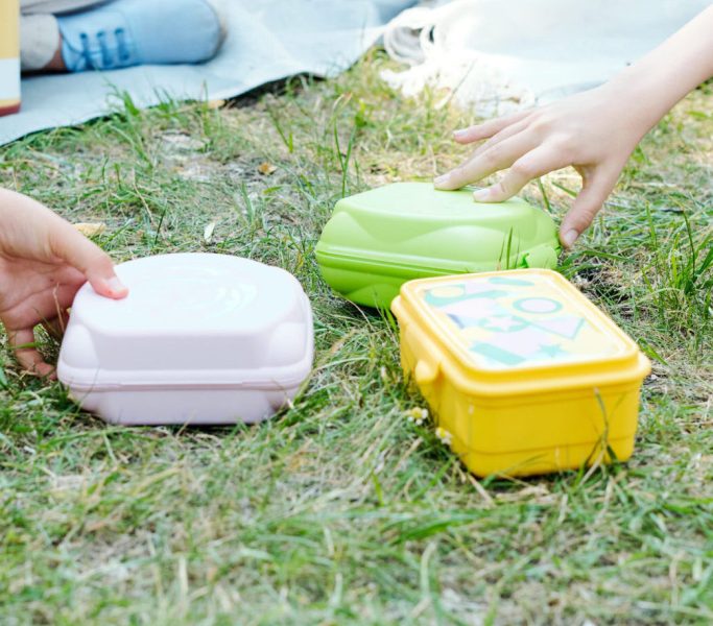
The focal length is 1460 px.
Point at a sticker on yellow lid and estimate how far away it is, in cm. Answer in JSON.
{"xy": [519, 322], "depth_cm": 87.2}
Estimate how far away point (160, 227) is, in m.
1.184
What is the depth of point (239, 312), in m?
0.890
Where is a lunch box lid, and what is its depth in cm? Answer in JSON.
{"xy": [516, 332], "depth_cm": 86.0}
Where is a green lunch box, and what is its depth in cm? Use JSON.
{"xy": [426, 239], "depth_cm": 99.3}
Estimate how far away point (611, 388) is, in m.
0.823
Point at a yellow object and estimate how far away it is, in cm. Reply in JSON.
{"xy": [521, 369], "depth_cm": 81.1}
